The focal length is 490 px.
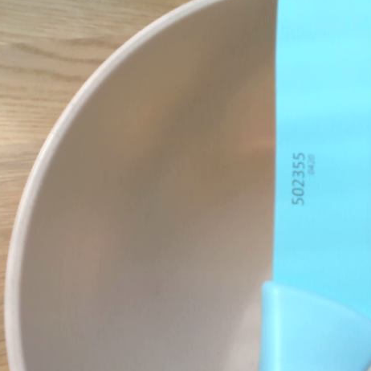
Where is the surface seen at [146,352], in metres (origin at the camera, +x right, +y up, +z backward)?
(-0.016, -0.067, -0.197)

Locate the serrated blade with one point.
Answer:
(335, 150)

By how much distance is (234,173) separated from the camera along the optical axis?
0.22 m

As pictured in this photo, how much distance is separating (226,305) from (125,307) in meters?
0.05

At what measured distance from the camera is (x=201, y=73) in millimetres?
182

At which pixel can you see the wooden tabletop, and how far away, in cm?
[10, 87], 23.2 cm

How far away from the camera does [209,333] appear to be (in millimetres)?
219

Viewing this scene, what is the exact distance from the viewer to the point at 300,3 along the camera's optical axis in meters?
0.14

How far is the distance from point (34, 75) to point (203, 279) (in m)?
0.13

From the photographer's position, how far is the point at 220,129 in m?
0.21

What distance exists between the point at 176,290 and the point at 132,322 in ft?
0.09

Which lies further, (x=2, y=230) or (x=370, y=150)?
(x=2, y=230)

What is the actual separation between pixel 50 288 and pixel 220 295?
0.09 metres

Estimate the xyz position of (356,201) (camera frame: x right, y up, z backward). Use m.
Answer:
(0.045, -0.004, -0.133)

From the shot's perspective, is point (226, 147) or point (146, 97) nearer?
point (146, 97)

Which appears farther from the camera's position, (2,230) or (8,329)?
(2,230)

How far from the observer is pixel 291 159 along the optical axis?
13.3 centimetres

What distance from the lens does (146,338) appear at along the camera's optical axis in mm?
199

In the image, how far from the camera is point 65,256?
0.531 ft
